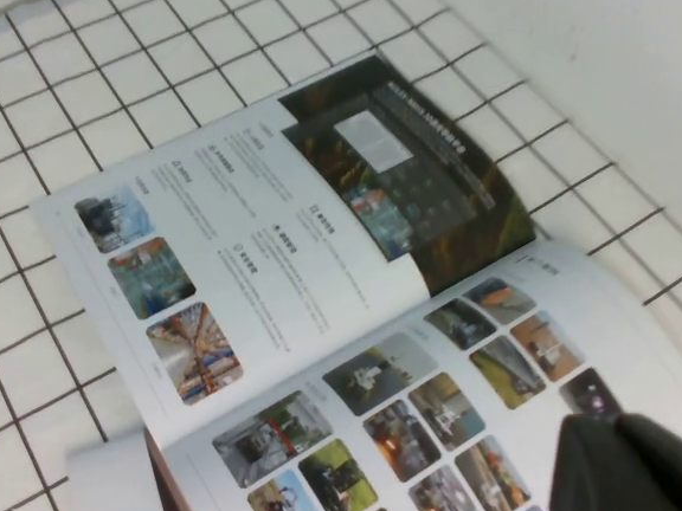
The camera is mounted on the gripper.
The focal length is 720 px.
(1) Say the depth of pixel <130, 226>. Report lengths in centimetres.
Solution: 49.5
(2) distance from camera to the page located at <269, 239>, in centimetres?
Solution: 49.1
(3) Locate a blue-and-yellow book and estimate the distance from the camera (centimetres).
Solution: No blue-and-yellow book in view
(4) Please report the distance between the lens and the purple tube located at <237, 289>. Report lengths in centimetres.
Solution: Not in frame
